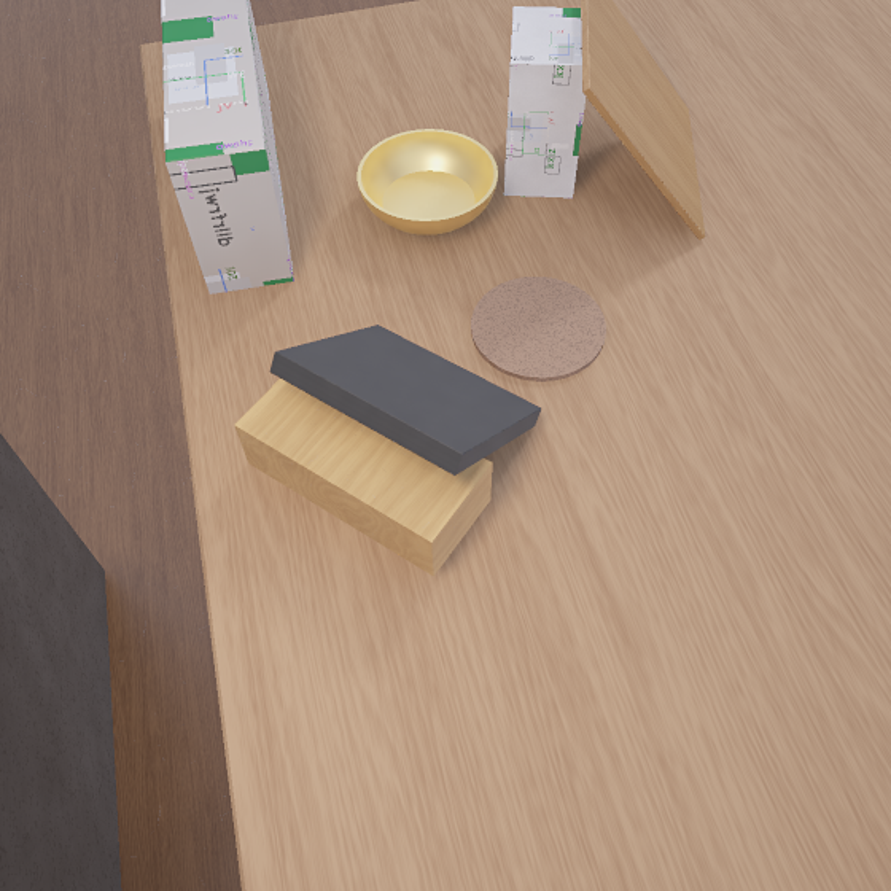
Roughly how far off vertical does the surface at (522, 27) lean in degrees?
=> 90°.
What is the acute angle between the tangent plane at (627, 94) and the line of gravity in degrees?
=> 40°.
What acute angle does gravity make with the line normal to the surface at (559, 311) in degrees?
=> 0°.
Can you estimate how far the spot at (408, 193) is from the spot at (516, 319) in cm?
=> 14.3 centimeters.
